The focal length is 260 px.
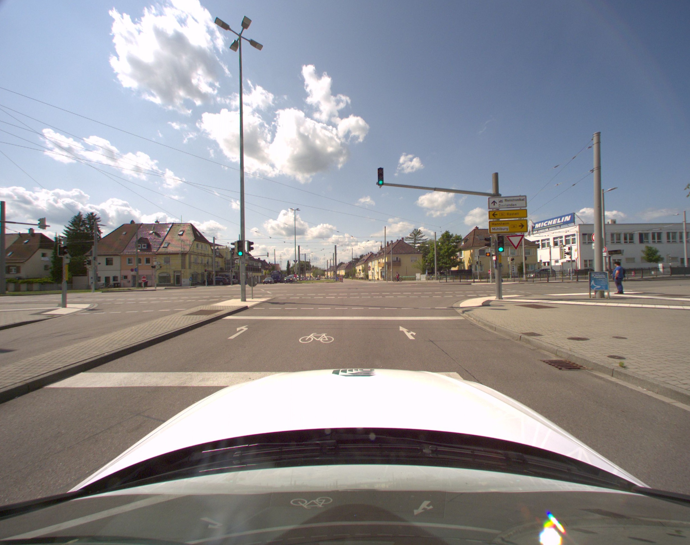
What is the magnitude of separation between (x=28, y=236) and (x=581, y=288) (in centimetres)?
8752

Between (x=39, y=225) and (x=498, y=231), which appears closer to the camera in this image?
(x=498, y=231)

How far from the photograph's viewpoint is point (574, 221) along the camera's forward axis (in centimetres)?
5169

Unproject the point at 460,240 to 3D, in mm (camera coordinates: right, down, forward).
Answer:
(20581, -5695, 48212)

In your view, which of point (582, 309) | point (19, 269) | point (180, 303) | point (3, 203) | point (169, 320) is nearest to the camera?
point (169, 320)

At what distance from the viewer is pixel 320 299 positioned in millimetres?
14101

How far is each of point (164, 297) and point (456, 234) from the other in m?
46.9

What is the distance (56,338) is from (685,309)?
58.6 feet

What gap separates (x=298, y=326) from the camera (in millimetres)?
7379

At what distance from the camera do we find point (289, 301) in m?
13.3

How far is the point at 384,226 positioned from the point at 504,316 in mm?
51462

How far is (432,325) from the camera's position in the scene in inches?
299

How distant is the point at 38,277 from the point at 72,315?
202 feet

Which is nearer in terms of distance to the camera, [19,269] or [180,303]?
[180,303]

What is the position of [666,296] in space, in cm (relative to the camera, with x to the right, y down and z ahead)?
(1467, 117, 1197)

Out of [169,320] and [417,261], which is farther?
[417,261]

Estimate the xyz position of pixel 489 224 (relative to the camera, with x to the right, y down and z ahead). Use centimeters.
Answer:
(691, -226, 1279)

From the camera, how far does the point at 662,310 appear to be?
7973mm

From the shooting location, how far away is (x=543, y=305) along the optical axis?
10425mm

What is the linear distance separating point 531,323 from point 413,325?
10.1ft

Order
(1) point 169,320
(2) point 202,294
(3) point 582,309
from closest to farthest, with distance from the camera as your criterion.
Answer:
1. (1) point 169,320
2. (3) point 582,309
3. (2) point 202,294

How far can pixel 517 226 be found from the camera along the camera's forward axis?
1261 centimetres

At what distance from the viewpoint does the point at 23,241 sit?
50.8 meters
